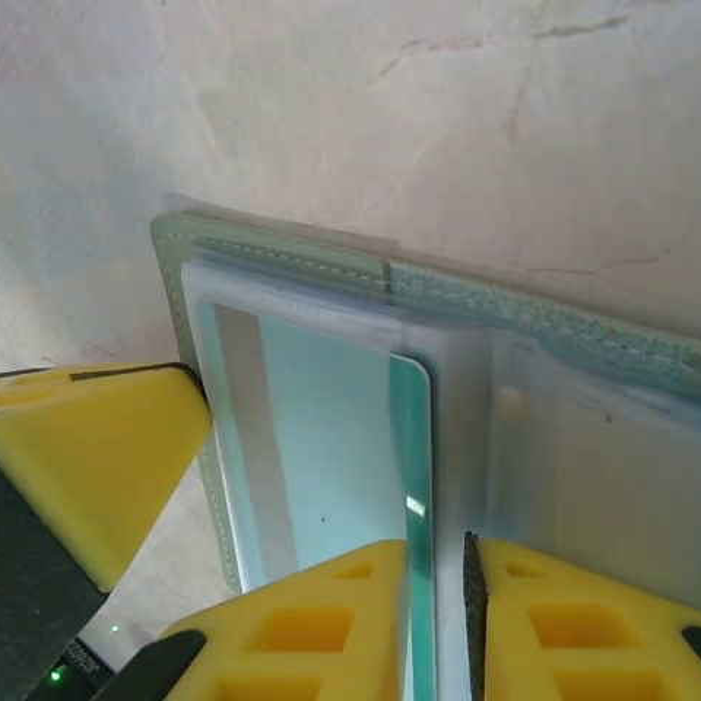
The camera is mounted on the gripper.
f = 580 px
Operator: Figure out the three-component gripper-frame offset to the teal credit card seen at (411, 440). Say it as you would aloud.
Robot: left zero centimetres, up two centimetres and forward one centimetre
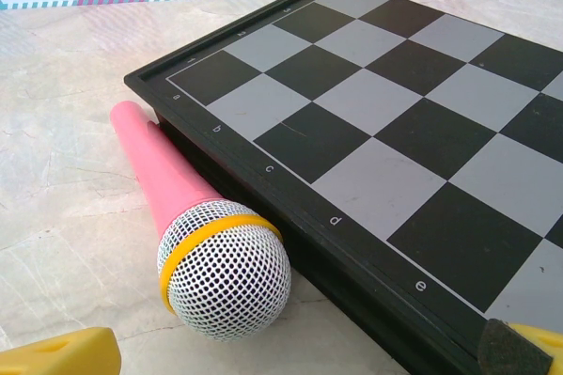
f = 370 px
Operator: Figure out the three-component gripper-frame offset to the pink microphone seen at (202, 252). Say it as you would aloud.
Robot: left three centimetres, up zero centimetres and forward four centimetres
